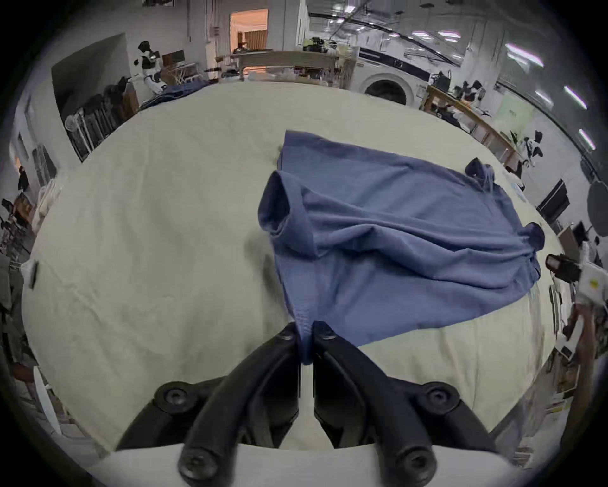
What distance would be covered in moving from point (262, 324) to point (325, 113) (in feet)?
1.500

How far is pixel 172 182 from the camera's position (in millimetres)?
194

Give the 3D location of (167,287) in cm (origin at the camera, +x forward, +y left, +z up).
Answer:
(13.1, 12.5, -4.0)

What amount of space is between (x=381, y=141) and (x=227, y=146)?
0.297 meters

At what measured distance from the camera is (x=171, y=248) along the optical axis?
150 mm

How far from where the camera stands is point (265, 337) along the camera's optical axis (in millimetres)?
127

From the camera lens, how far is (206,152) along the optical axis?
23.1 cm

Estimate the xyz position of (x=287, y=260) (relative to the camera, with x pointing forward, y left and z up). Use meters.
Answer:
(0.159, 0.015, -0.015)

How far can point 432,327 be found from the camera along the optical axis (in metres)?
0.153

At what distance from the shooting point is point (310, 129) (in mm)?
300

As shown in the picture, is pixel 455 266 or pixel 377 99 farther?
pixel 377 99

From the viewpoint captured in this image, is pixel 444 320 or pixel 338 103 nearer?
pixel 444 320

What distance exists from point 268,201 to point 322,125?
26.1 cm

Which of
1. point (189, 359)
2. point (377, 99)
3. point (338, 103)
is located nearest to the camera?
point (189, 359)

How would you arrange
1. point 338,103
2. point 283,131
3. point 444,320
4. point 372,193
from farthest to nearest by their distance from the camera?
point 338,103 → point 283,131 → point 372,193 → point 444,320

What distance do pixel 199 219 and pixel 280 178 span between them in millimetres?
96

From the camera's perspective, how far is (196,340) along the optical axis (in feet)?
0.380

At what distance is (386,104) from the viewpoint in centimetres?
55.3

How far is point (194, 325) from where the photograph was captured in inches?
4.76

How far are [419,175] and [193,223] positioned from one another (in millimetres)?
349

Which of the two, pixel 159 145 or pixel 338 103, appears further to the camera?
pixel 338 103

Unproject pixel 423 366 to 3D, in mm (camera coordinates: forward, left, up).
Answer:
(129, -122, -125)

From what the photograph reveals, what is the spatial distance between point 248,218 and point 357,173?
0.161 m
